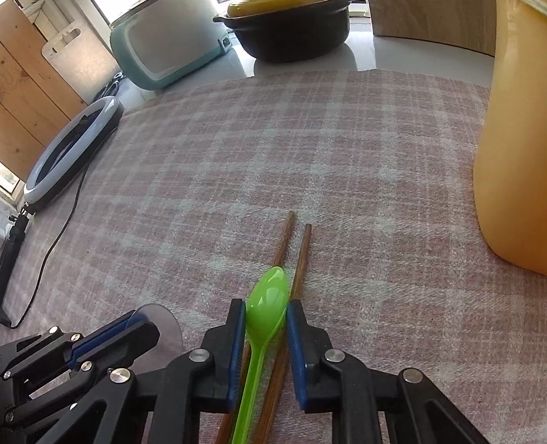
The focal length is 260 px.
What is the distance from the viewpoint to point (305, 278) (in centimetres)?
14.1

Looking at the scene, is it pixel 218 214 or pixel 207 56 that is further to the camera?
pixel 207 56

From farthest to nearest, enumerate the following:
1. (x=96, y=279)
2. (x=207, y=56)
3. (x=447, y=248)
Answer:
(x=207, y=56)
(x=96, y=279)
(x=447, y=248)

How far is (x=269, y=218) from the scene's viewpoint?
168mm

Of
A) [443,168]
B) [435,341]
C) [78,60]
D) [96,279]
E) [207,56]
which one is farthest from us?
[78,60]

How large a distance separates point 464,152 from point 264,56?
256 mm

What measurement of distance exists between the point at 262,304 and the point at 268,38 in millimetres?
284

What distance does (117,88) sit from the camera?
0.468 meters

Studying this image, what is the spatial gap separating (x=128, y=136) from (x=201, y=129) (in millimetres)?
134

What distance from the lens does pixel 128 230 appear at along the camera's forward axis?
20.3 centimetres

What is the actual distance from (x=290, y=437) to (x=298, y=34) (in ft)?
1.155

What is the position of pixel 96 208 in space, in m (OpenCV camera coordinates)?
(-0.195, -0.018, 0.238)

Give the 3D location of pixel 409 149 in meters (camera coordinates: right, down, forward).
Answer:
(0.099, -0.054, 0.166)

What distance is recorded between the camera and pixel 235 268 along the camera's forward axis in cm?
15.6

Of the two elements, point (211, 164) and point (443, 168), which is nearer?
point (443, 168)

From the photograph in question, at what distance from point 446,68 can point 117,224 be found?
0.391m

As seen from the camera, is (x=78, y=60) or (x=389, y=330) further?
(x=78, y=60)

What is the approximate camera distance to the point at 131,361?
0.109 metres

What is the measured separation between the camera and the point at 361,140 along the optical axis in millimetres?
181

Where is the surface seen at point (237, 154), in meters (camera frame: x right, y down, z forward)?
(-0.029, -0.056, 0.208)

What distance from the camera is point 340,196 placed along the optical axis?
0.530ft

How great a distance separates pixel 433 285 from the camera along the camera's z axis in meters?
0.118

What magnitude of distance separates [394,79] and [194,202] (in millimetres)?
225
